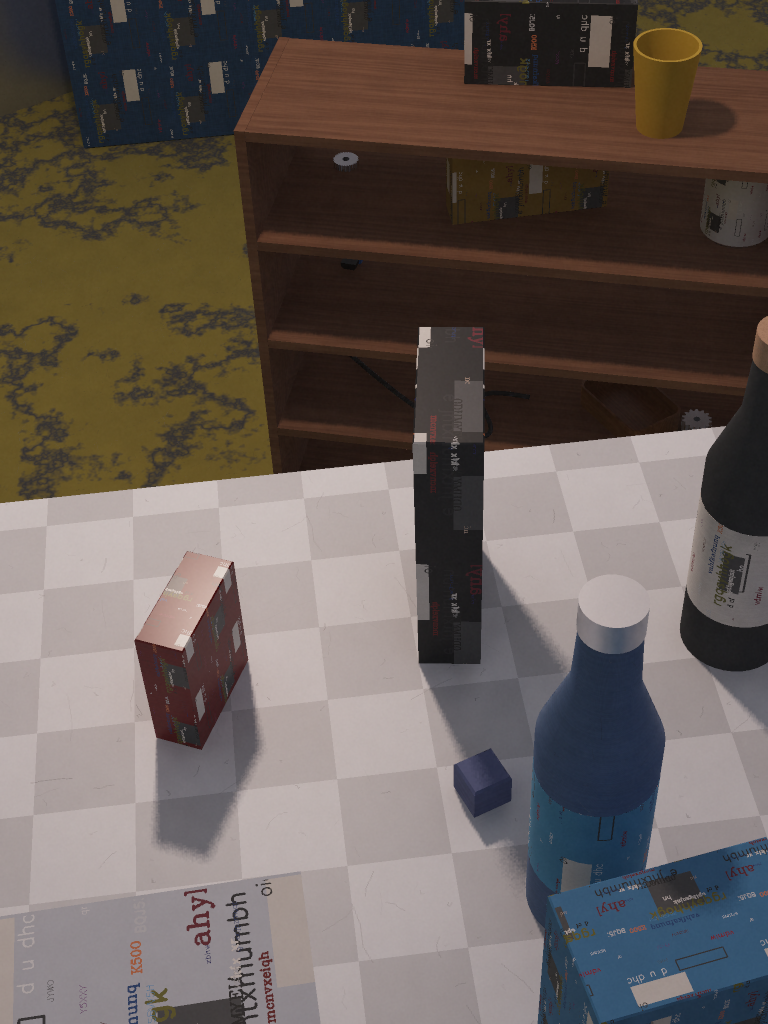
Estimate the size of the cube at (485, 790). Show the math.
Real span ≈ 3.1 cm
Opposite edges: (471, 757), (494, 808)
Apparent span = √((494 - 471)² + (808 - 757)²) = 56 px
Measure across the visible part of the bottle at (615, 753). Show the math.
Real span ≈ 5.8 cm
Opposite edges: (534, 748), (662, 756)
Apparent span = √((662 - 534)² + (756 - 748)²) = 128 px
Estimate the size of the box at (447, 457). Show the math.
Real span ≈ 20.2 cm
Opposite edges: (446, 663), (449, 327)
Apparent span = √((449 - 446)² + (663 - 327)²) = 336 px
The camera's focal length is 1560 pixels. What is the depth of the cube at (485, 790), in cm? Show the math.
Distance = focal length × real span / apparent span = 1560 × 3.1 / 56 = 86.4 cm
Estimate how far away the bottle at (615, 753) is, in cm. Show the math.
Distance = focal length × real span / apparent span = 1560 × 5.8 / 128 = 70.7 cm
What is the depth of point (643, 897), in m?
0.643
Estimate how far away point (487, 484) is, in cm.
103.9
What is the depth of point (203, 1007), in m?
0.783
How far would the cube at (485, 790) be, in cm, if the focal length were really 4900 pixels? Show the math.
Distance = focal length × real span / apparent span = 4900 × 3.1 / 56 = 271.2 cm
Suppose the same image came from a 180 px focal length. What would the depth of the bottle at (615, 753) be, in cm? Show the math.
Distance = focal length × real span / apparent span = 180 × 5.8 / 128 = 8.2 cm
